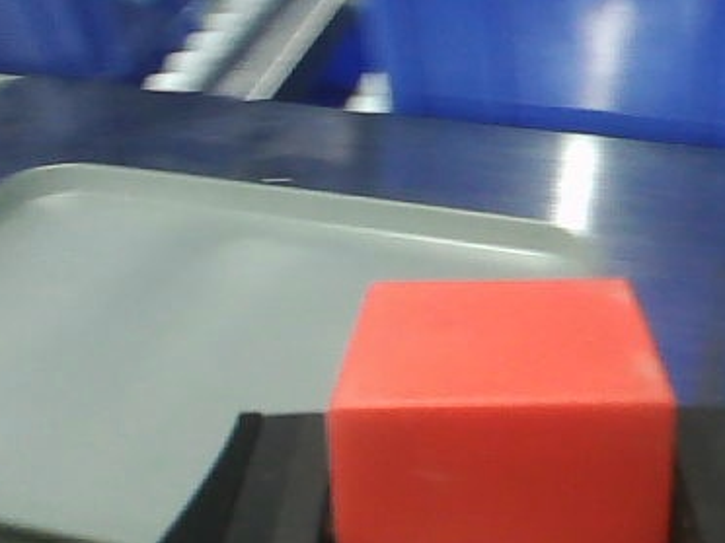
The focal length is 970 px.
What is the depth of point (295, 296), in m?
0.485
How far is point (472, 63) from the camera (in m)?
0.637
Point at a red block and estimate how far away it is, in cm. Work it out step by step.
Location: (505, 411)
Endpoints: (332, 483), (671, 479)
Size in pixels = sqrt((671 - 332)^2 + (483 - 479)^2) = 339 px
Actual size ≈ 3.4 cm
Depth = focal length * actual size / size in pixels = 970 * 3.4 / 339 = 9.7 cm
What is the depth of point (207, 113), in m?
0.668
